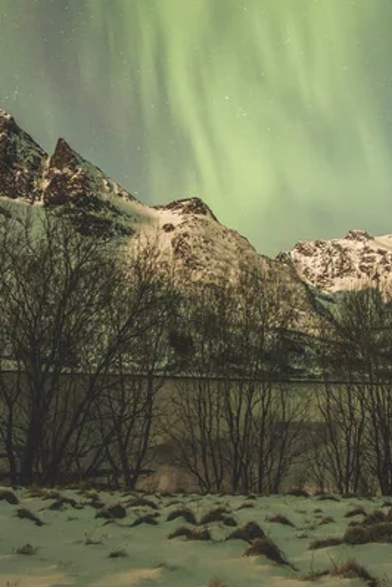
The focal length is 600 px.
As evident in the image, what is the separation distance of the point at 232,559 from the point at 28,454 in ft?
48.8

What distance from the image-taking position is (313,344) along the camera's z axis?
27754mm

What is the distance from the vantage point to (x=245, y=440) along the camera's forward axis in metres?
29.2

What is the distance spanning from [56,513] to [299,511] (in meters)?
4.04

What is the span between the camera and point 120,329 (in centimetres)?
2215

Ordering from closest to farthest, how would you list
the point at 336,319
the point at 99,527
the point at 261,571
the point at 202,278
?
the point at 261,571, the point at 99,527, the point at 336,319, the point at 202,278

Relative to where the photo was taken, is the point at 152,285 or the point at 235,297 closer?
the point at 152,285

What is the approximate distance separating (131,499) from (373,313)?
1650 cm

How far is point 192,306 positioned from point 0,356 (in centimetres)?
1070

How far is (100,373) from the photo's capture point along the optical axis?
22556mm

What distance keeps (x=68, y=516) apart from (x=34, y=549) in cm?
264

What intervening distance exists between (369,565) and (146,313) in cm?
1799

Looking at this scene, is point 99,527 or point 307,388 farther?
point 307,388

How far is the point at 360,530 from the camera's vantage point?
19.9 feet

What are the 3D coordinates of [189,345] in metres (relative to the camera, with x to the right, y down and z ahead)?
(-0.31, 2.60, 29.75)

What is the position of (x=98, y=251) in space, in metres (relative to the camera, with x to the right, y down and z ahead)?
(-3.43, -1.48, 21.11)

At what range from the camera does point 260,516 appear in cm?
909

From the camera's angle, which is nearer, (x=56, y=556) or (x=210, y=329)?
(x=56, y=556)

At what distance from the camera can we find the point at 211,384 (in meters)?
30.6

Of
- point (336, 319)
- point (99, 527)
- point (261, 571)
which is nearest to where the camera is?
point (261, 571)

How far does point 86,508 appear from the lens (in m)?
9.62

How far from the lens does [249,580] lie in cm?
459

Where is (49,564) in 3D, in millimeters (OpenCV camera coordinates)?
(-1244, 2303, 5248)
